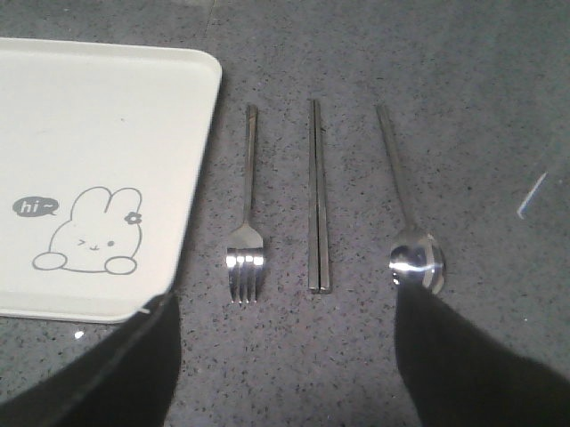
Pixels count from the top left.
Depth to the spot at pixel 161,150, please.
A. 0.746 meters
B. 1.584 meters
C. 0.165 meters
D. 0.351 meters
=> D
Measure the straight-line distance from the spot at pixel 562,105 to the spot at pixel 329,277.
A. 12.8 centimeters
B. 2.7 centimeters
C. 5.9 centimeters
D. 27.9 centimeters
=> D
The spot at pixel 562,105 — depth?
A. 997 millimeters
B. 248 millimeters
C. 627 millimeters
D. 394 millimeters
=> D
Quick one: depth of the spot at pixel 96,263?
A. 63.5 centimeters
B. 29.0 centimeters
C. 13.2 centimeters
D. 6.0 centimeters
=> B
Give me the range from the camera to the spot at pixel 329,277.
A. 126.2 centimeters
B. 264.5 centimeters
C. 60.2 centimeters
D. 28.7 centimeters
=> D
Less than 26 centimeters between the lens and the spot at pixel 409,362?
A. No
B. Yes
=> B
